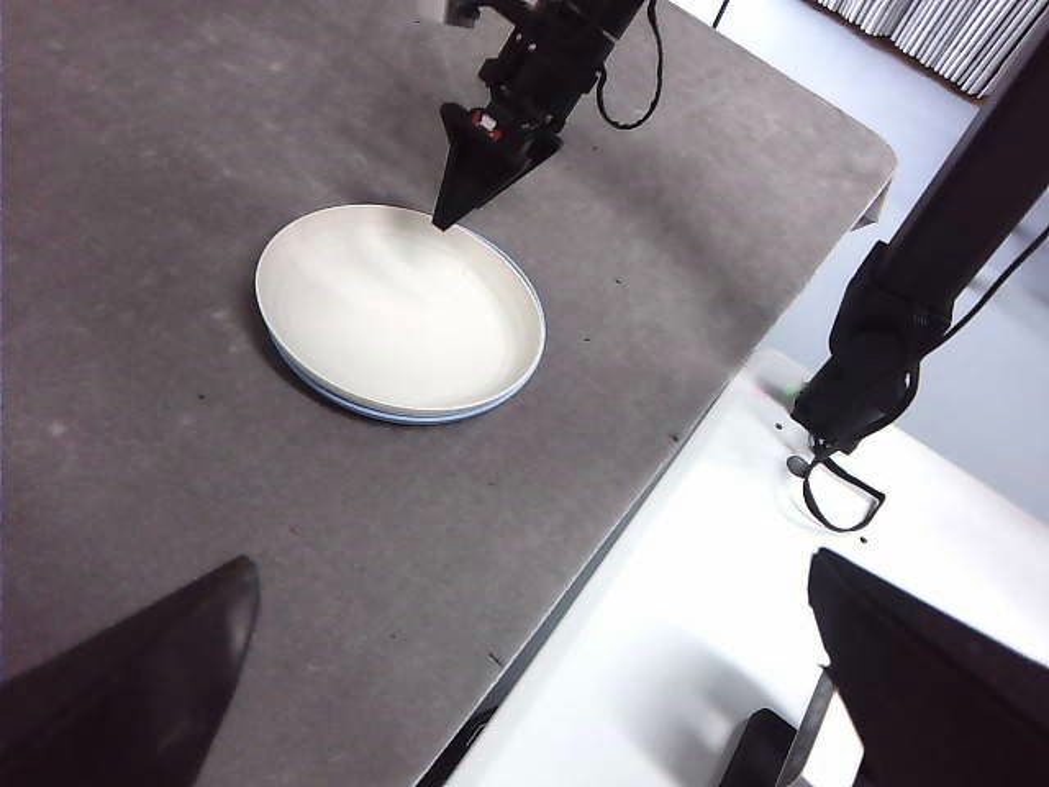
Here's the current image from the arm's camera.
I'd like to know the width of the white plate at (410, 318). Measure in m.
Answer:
0.202 meters
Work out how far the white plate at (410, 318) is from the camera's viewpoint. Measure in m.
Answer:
0.552 meters
